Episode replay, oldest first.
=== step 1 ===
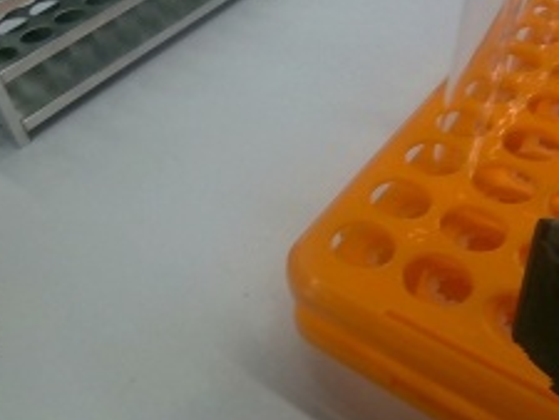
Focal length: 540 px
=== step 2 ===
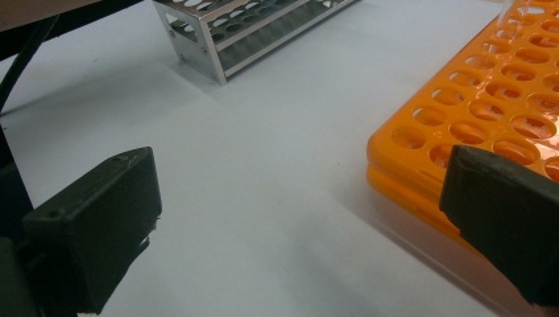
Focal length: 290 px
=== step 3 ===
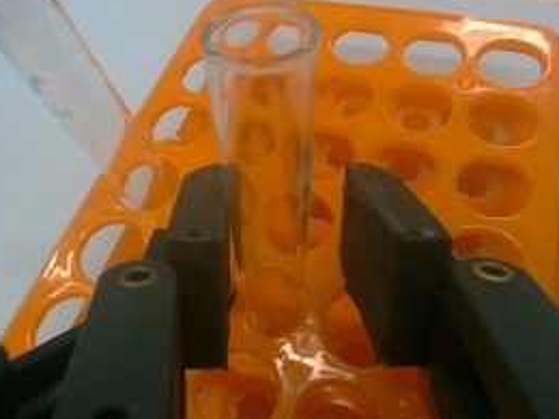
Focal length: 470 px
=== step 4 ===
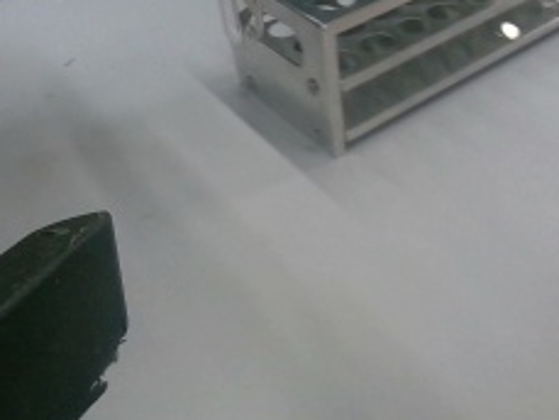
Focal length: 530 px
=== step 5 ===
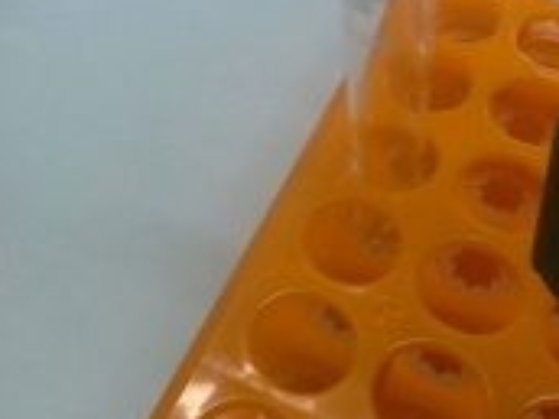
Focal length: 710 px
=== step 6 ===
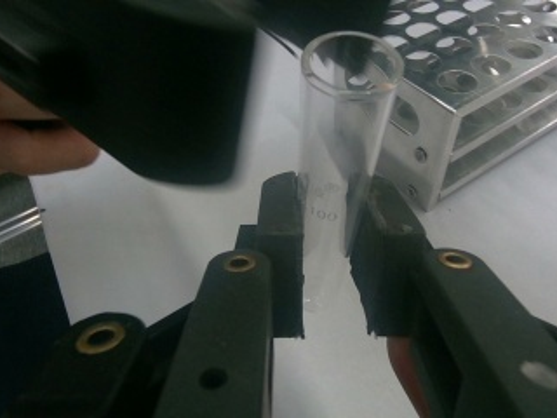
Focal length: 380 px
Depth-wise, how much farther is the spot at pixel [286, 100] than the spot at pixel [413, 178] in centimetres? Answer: 9.2 cm
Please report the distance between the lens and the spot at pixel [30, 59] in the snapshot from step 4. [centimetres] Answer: 40.0 cm
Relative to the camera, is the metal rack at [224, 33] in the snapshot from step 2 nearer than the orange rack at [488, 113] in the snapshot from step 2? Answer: no
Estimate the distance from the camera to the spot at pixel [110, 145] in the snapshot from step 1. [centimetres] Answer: 27.9 cm
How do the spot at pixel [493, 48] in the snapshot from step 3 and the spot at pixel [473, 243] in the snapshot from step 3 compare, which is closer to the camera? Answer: the spot at pixel [473, 243] in the snapshot from step 3
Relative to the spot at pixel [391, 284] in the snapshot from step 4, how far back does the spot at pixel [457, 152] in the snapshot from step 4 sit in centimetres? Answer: 5.0 cm
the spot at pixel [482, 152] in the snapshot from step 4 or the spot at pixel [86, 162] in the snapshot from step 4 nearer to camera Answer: the spot at pixel [482, 152] in the snapshot from step 4
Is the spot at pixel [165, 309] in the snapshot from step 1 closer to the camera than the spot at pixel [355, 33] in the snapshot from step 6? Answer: no
